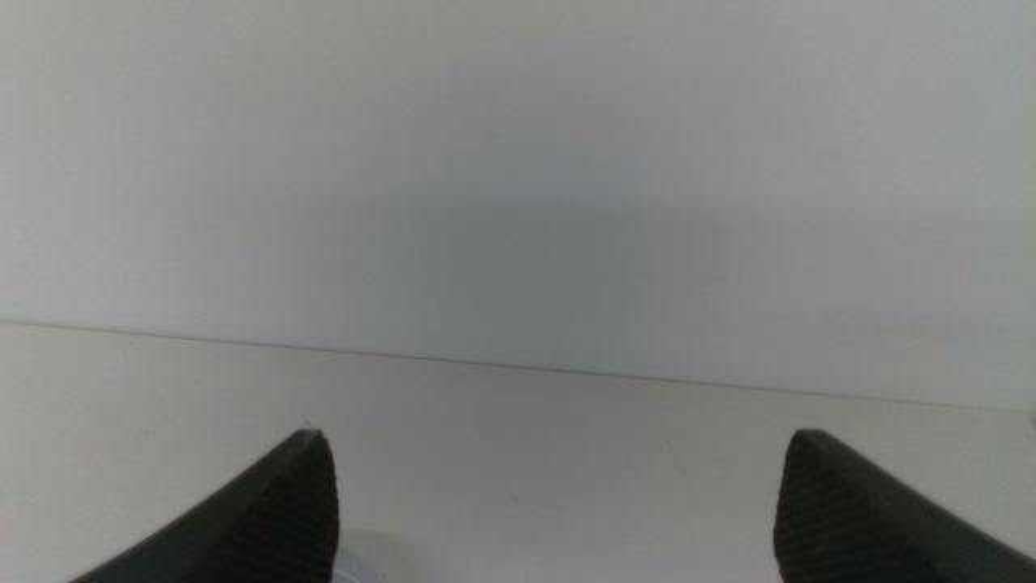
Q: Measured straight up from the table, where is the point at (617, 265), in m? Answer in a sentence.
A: Its height is 0.126 m.
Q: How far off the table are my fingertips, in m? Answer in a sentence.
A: The tips are 0.355 m up.
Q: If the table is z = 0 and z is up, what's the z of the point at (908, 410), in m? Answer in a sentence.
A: Its height is 0.000 m.
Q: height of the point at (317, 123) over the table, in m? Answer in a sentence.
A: It's 0.245 m up.
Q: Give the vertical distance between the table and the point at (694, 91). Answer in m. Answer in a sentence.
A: It's 0.266 m up.
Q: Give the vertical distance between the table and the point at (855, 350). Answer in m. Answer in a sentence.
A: It's 0.056 m up.
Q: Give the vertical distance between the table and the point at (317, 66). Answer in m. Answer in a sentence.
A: Its height is 0.288 m.
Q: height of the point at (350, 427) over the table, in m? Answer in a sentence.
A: Its height is 0.000 m.
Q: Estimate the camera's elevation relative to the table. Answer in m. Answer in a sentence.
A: The camera is at 0.451 m.
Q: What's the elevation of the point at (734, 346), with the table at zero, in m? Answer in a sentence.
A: Its height is 0.052 m.
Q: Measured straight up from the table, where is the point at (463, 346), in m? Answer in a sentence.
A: Its height is 0.027 m.
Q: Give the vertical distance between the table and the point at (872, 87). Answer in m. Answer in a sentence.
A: Its height is 0.267 m.
